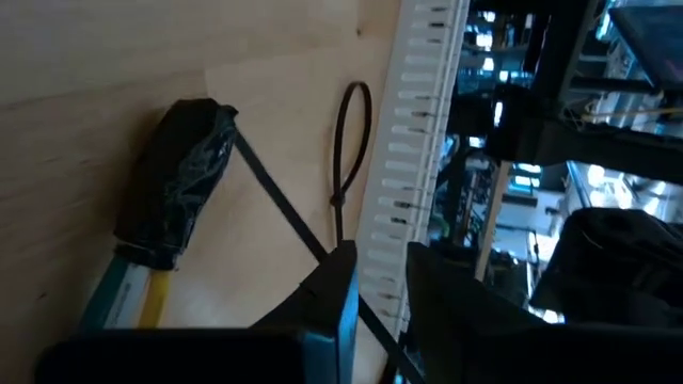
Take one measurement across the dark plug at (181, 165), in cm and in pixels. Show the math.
Physical size ≈ 4.9 cm
Edge pixels: (135, 264), (212, 99)
Size in pixels = √((212 - 135)² + (264 - 99)²) = 182 px
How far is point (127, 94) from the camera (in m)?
0.080
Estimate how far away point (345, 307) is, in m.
0.069
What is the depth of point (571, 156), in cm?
39.0
